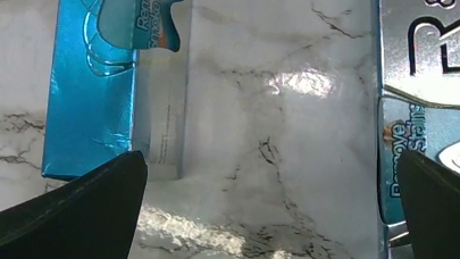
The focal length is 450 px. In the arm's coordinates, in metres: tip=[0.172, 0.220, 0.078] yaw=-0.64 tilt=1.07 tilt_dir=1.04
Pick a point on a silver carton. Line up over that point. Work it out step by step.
Silver carton: pixel (443, 57)
Where the gripper would land: (302, 170)
Offset right in the image: about 0.062 m
Offset up in the image: about 0.040 m
Image right, in the arm's axes = (cos(yaw), sin(yaw)) = (cos(-0.64), sin(-0.64)) = (0.802, -0.597)
Image up, in the arm's axes = (-sin(yaw), cos(yaw)) = (0.597, 0.802)
Move = offset right * image right + offset up * image up = 0.062 * (0.802, -0.597) + 0.040 * (0.597, 0.802) = (0.074, -0.005) m
Goal = tip + move = (0.172, 0.220) + (0.074, -0.005) = (0.246, 0.215) m
Distance to move = sqrt(0.074^2 + (-0.005)^2) = 0.074 m
Lined up before moving (within 0.02 m)? 0.074 >= 0.02, so no
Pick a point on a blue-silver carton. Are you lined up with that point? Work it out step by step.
Blue-silver carton: pixel (119, 13)
Where the gripper would land: (302, 170)
Offset right in the image: about -0.068 m
Offset up in the image: about 0.066 m
Image right, in the arm's axes = (cos(yaw), sin(yaw)) = (cos(-0.64), sin(-0.64)) = (0.802, -0.597)
Image up, in the arm's axes = (-sin(yaw), cos(yaw)) = (0.597, 0.802)
Move = offset right * image right + offset up * image up = -0.068 * (0.802, -0.597) + 0.066 * (0.597, 0.802) = (-0.015, 0.094) m
Goal = tip + move = (0.172, 0.220) + (-0.015, 0.094) = (0.157, 0.314) m
Distance to move = sqrt((-0.015)^2 + 0.094^2) = 0.095 m
Lined up (within 0.02 m)? 0.095 >= 0.02, so no
